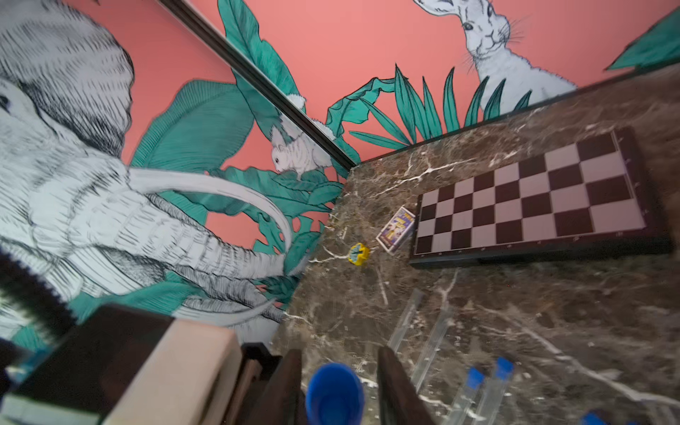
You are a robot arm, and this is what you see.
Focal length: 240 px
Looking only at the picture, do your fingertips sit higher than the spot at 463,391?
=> Yes.
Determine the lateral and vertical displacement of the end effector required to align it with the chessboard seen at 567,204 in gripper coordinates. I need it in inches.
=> The gripper should go 10.8 in to the right and 1.0 in down.
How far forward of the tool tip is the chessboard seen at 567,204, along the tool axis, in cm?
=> Estimated 20.1 cm.
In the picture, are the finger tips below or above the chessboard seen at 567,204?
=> The finger tips appear below the chessboard seen at 567,204 in the picture.
